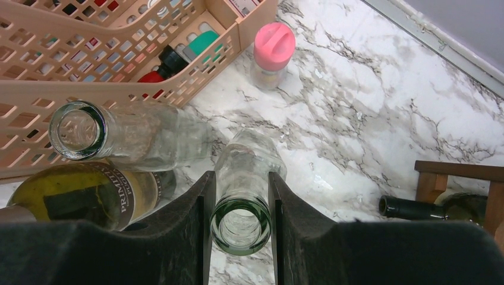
Viewed in portrait after an anticlockwise quarter-turn, does the organiser at <74, 47> lie toward the bottom or top?
Answer: bottom
Suppose the picture is rotated 360 degrees. Which side of the gripper would the wine bottle at <95, 193> then be on, left or right?
Answer: left
Hand placement for shoving the wine bottle at <95, 193> away from the gripper: left or right side of it, from the camera's view?
Answer: right
